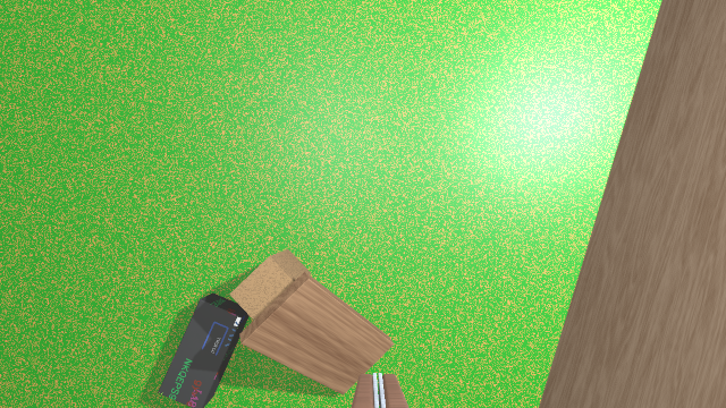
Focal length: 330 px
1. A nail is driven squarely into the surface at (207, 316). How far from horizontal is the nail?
approximately 90°
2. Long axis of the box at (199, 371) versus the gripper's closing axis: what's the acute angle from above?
approximately 66°
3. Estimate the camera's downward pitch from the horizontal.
approximately 87°
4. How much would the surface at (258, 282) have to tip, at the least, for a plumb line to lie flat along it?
approximately 90°
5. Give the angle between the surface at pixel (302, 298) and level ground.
approximately 36°
